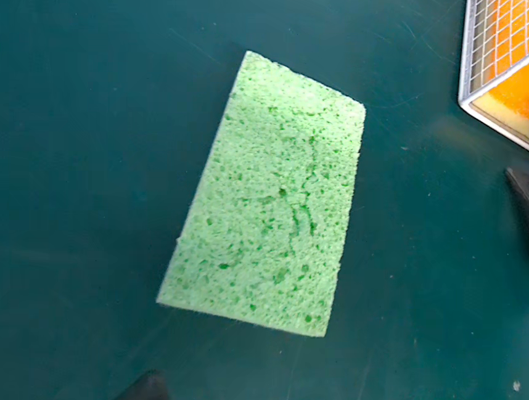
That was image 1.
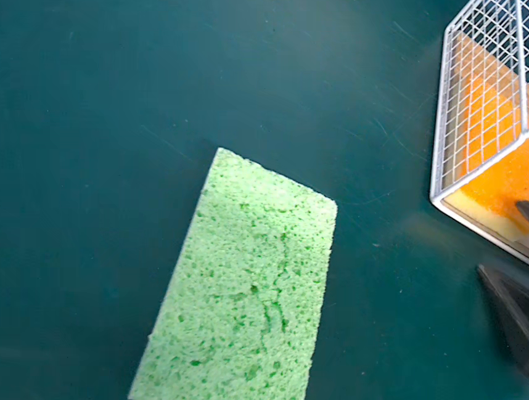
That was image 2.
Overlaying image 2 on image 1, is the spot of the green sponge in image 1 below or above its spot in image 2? Above
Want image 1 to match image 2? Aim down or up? Up
